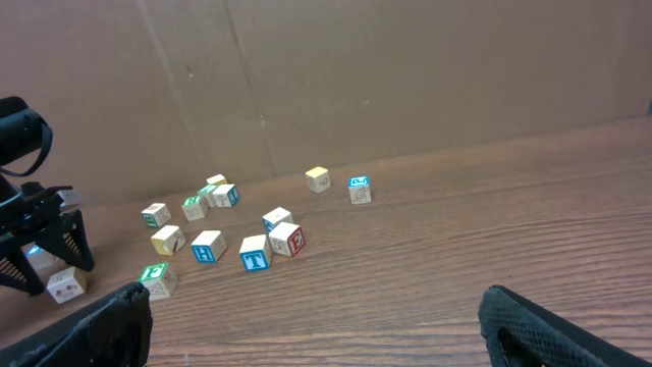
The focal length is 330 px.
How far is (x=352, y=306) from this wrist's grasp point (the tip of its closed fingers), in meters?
0.248

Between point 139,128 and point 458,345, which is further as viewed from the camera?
point 139,128

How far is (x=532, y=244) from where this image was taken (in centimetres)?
34.9

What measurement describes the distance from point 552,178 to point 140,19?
68.0 centimetres

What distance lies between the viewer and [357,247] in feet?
1.336

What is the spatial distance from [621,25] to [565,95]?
116 millimetres

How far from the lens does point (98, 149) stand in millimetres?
669

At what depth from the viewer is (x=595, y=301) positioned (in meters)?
0.275

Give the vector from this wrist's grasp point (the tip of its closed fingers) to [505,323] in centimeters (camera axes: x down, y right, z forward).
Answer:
(0.1, 4.7, -1.1)

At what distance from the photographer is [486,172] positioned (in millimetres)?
502

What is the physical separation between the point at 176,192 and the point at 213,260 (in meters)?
0.322

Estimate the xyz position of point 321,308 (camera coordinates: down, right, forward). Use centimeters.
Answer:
(12.7, -0.2, 33.2)

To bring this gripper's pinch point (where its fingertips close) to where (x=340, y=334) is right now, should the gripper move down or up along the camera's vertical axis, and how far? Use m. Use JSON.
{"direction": "down", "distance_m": 0.103}

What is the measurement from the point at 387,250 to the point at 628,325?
0.694 ft

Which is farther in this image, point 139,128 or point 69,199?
point 139,128

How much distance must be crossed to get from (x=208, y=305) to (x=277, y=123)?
0.348m

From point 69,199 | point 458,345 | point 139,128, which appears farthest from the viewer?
point 139,128

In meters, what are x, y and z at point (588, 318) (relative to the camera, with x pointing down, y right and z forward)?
(0.110, 0.213, 0.263)

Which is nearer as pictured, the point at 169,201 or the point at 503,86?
the point at 503,86

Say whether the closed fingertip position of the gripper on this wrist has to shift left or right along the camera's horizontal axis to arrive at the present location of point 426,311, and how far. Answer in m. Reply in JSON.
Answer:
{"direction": "right", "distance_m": 0.095}

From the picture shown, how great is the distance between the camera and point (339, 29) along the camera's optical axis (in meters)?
0.531

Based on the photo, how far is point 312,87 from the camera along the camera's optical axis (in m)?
0.576

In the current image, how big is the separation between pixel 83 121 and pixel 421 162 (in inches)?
25.69

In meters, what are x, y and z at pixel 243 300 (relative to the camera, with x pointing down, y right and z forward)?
(0.131, -0.088, 0.365)

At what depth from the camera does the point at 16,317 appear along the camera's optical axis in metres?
0.421

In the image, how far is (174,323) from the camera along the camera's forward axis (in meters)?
0.354

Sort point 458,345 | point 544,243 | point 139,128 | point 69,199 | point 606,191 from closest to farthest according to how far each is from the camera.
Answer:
point 458,345 < point 544,243 < point 606,191 < point 69,199 < point 139,128
